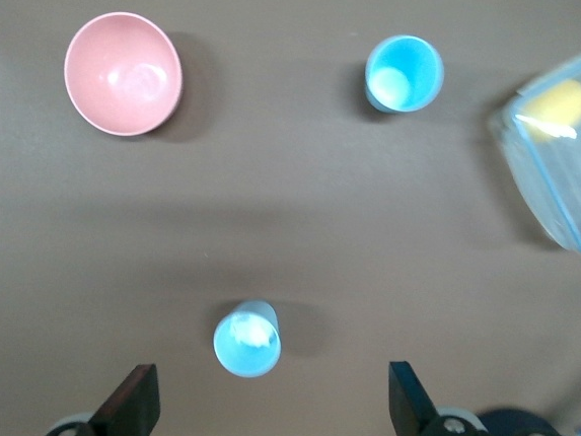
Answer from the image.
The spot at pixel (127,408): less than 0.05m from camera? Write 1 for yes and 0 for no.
0
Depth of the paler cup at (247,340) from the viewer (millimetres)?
Roughly 502mm.
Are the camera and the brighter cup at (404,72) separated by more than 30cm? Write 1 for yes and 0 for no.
1
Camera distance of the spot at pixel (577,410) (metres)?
Depth: 0.521m.
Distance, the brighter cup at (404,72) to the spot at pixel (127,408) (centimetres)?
I'd say 46.4cm.
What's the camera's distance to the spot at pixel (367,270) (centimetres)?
I'd estimate 51.5cm.
